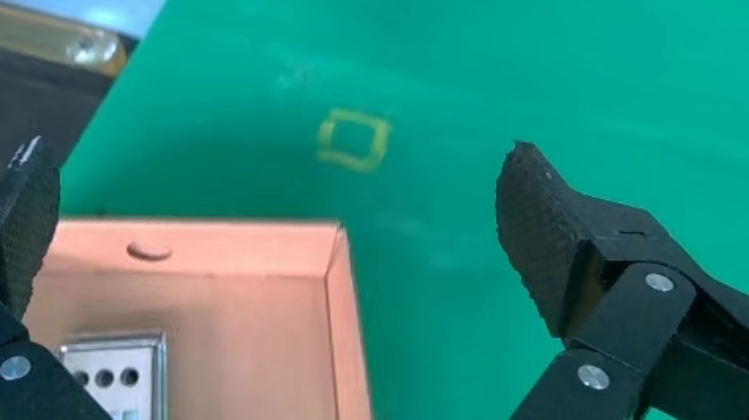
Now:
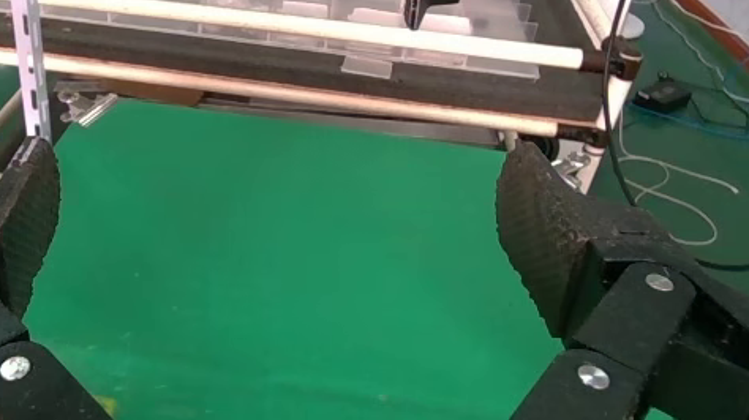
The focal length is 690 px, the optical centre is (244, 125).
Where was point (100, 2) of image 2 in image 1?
out of view
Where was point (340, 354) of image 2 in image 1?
[671, 101]
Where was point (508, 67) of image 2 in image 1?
out of view
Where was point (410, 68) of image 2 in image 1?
out of view
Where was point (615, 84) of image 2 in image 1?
out of view
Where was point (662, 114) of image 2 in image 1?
out of view
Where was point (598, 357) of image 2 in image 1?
on the gripper
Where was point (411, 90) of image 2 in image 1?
out of view
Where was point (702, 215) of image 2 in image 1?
out of view
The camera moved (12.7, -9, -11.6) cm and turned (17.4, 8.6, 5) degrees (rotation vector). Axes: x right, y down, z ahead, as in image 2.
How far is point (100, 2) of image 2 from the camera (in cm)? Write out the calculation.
Match in image 1: out of view, so can't triangulate
Depth ≈ 107.8 cm
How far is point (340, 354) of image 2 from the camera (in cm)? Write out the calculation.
Match in image 1: (671, 101)
Lens distortion: small
Corrected for the turn = (671, 101) rotated by (-17.4, -8.6, -5) degrees = (553, 277)
Shift in x = 553 − 340 = 213 px
Pixels from centre = 553 − 244 = 309 px
Depth = (focal length × move right − pixels from centre × move ahead) / shift = (690 × 12.7 − 309 × (-11.6)) / 213 = (8763 − (-3584.4)) / 213 = 12347.4 / 213 = 58.0 cm
